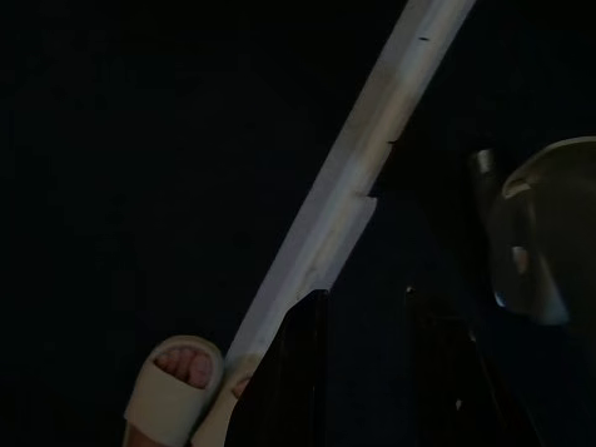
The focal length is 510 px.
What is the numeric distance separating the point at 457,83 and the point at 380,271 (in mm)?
238

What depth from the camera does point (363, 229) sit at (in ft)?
2.069

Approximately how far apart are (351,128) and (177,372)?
1.297 ft

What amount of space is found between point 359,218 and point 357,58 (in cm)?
18.8

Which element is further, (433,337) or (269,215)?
(269,215)

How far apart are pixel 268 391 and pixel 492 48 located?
22.36 inches

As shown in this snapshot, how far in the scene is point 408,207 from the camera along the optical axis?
0.610 m

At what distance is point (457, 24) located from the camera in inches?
22.62

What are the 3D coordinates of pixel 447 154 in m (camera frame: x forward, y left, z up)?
(0.591, -0.176, 0.081)

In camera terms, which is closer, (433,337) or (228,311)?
(433,337)

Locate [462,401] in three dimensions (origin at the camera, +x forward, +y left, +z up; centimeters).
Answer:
(7.1, -2.4, -2.6)

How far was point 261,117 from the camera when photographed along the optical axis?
620mm

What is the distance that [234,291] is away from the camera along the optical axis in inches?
25.92

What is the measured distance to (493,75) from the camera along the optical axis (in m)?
0.558

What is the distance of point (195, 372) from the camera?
68.9cm

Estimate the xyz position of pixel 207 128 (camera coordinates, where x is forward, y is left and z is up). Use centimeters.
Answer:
(63.8, 10.9, 11.5)

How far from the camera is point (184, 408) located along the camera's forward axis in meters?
0.677

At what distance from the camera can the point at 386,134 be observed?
613 millimetres

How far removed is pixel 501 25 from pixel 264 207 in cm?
33.8

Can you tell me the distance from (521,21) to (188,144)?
406mm
